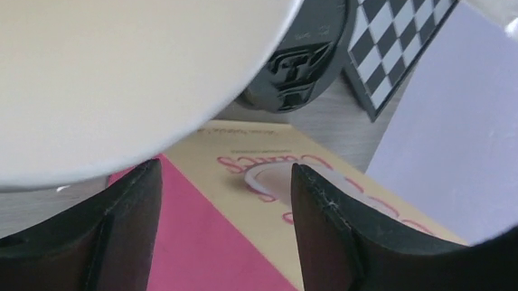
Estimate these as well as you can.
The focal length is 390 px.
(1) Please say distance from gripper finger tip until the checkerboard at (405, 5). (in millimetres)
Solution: 402 millimetres
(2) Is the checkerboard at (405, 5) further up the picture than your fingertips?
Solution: yes
